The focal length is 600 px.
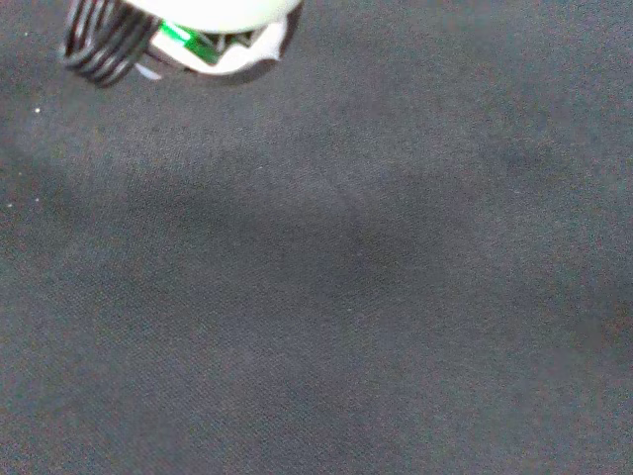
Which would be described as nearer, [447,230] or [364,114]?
[447,230]

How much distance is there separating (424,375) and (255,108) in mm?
97

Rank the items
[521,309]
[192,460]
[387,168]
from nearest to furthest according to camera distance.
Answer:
[192,460]
[521,309]
[387,168]

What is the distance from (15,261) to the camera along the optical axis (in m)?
0.161

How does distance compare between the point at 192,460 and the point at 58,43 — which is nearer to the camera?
the point at 192,460

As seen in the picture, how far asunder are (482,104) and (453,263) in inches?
2.37

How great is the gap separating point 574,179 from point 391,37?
78 mm

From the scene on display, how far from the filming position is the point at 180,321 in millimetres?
154

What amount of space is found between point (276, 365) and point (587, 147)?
117 mm

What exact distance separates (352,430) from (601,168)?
110 millimetres

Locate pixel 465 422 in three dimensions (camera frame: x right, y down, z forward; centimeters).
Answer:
(3.5, 4.4, 14.4)

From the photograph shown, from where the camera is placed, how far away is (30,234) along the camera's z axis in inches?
6.50

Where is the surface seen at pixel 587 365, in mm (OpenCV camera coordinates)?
(67, 32, 152)

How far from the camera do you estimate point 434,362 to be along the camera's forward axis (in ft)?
0.496

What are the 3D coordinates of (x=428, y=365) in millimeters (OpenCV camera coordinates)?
(27, 32, 151)

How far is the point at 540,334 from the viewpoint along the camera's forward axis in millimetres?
156

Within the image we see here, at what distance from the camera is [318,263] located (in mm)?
164

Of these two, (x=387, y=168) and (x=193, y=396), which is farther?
(x=387, y=168)

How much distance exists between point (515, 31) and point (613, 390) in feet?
0.415

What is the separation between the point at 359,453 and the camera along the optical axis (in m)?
0.140

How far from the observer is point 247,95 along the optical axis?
0.193 m

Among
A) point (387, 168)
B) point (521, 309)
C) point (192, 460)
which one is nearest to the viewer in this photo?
point (192, 460)

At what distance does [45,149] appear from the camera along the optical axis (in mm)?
179
